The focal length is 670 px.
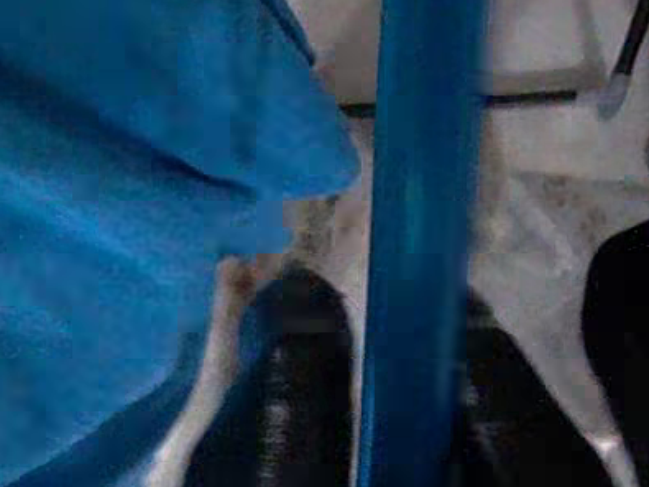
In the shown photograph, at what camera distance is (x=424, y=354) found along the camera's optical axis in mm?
63

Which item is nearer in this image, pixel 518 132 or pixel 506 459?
pixel 506 459

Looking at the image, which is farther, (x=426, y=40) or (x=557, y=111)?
(x=557, y=111)

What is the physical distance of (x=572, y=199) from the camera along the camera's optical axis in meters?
0.776

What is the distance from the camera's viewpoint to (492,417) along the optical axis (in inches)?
2.58

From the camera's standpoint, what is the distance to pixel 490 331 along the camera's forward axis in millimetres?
76

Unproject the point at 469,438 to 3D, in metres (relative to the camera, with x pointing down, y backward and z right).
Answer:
(0.019, -0.065, 0.014)

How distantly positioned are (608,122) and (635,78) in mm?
64

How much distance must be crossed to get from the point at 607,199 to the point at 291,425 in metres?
0.786

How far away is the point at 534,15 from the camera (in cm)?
82.4

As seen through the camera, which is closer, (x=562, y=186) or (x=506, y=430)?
(x=506, y=430)

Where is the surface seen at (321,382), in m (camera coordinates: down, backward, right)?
(0.014, -0.068, 0.000)

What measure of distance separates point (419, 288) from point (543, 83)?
805 millimetres

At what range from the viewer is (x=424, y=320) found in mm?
62

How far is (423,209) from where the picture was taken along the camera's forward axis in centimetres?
6.2

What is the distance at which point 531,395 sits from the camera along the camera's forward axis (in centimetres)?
6.8

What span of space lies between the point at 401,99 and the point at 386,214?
0.43 inches

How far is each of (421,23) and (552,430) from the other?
0.134 feet

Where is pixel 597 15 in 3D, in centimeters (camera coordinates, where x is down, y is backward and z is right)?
(-27.3, -81.9, 32.8)

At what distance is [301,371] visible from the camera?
69mm
